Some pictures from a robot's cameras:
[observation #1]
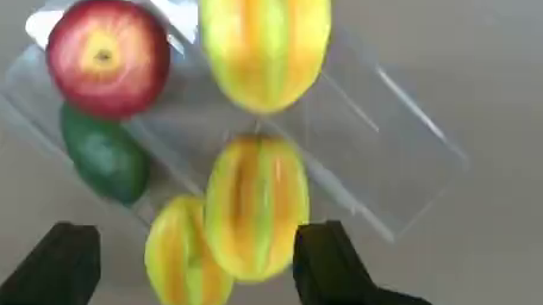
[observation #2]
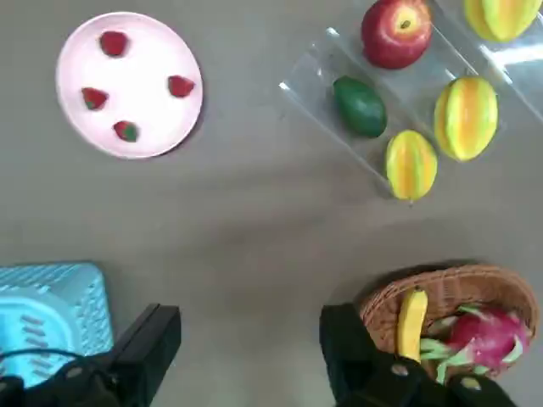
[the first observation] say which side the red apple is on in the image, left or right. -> left
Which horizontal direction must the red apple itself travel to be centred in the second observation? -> left
